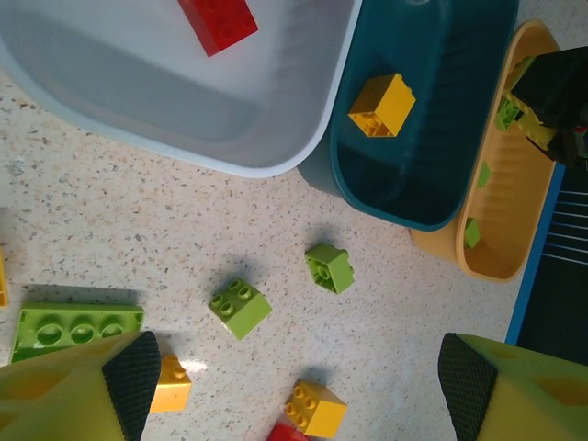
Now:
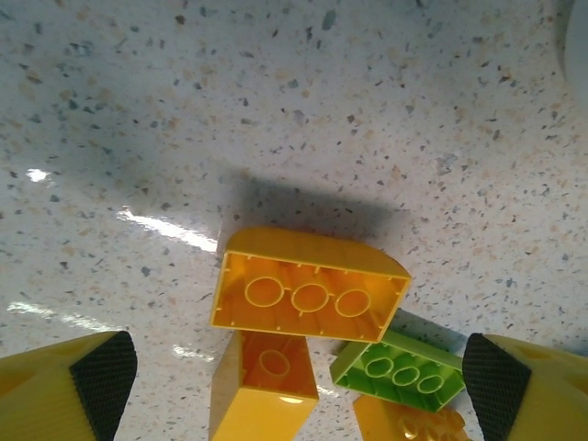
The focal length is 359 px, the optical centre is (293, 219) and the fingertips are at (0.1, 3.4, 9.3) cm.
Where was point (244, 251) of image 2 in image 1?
out of view
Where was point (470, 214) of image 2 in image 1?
[65, 197]
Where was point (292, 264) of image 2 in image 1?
out of view
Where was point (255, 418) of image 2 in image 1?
out of view
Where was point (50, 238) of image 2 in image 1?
out of view
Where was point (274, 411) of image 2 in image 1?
out of view
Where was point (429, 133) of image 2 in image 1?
out of view
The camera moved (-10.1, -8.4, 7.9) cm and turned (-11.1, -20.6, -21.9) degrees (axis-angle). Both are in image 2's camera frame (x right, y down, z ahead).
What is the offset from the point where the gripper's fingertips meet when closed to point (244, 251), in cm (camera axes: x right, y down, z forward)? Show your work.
Match in image 1: out of view, so can't triangulate
Estimated depth ≈ 10.9 cm
Right of the camera = (x − centre x) × depth / focal length = (244 − 293) × 10.9 / 359 = -1.5 cm
Down from the camera = (y − centre y) × depth / focal length = (251 − 219) × 10.9 / 359 = 1.0 cm
Offset = (right, down, depth) − fingertips = (-1.5, 1.0, 10.9) − (0.1, 3.4, 9.3) = (-1.6, -2.4, 1.6) cm
Would the fingertips close on that exact spot? no
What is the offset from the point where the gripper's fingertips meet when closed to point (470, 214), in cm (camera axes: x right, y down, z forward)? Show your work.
Match in image 1: (65, 197)
Lens distortion: small
Without the rotation = (65, 197) rotated by (11.1, 20.6, 21.9) degrees = (243, 80)
Parallax in x = 243 − 470 = -227 px
Pixels from centre = 243 − 293 = -50 px
Depth = (focal length × move right − pixels from centre × move ahead) / parallax = (359 × (-10.1) − (-50) × 7.9) / (-227) = (-3625.9 − (-395)) / (-227) = -3230.9 / (-227) = 14.2 cm
Right of the camera = (x − centre x) × depth / focal length = (470 − 293) × 14.2 / 359 = 7.0 cm
Down from the camera = (y − centre y) × depth / focal length = (214 − 219) × 14.2 / 359 = -0.2 cm
Offset = (right, down, depth) − fingertips = (7.0, -0.2, 14.2) − (0.1, 3.4, 9.3) = (6.9, -3.6, 4.9) cm
Would the fingertips close on that exact spot? no
